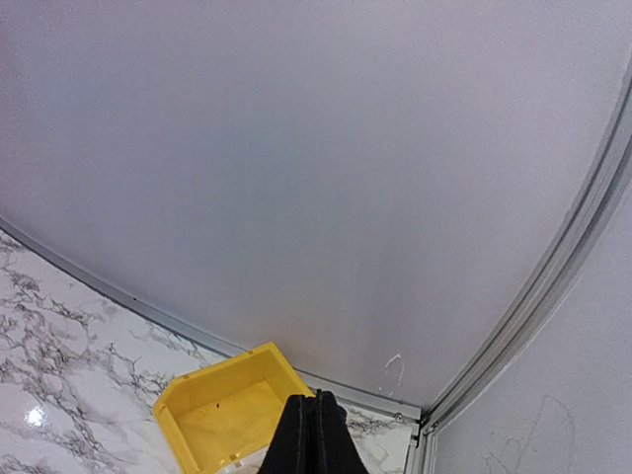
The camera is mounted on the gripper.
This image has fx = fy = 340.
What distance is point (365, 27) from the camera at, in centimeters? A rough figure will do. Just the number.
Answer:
25
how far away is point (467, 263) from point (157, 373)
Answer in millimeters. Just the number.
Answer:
431
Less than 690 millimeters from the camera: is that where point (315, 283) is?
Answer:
yep
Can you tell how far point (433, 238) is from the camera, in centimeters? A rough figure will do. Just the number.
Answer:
33
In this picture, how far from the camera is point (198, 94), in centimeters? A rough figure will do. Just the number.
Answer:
32
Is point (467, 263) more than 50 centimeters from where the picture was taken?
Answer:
nope
